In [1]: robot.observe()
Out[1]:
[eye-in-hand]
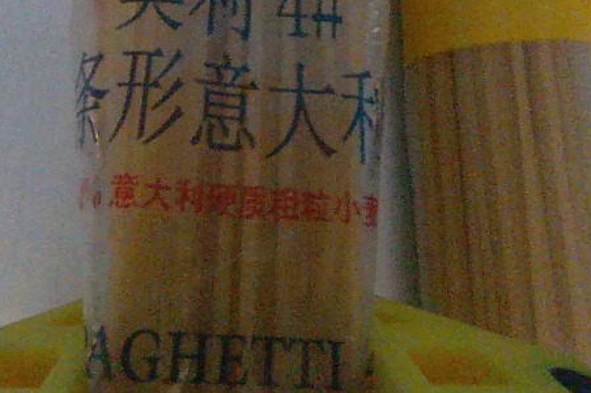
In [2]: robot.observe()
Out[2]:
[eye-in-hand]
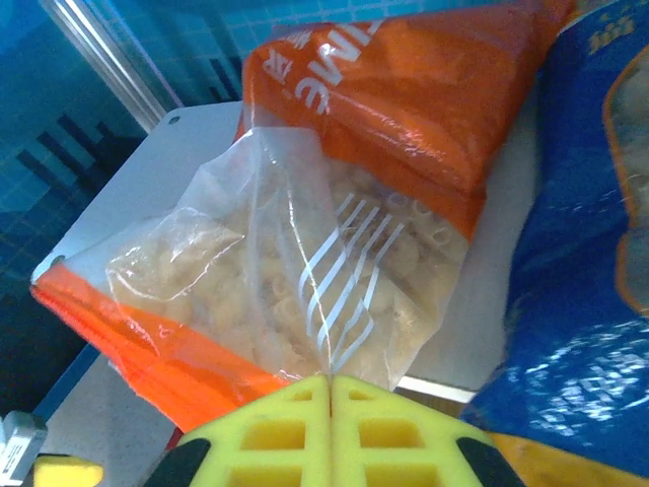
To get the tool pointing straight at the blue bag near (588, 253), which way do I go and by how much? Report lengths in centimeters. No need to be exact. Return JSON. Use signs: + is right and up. {"right_cm": 8, "up_cm": 2}
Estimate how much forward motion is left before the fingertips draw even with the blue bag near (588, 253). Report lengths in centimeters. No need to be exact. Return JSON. {"answer_cm": 4}
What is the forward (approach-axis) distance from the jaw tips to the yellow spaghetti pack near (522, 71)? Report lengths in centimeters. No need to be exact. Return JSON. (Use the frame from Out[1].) {"answer_cm": 4}
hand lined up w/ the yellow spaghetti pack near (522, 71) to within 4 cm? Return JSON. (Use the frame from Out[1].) {"answer": false}
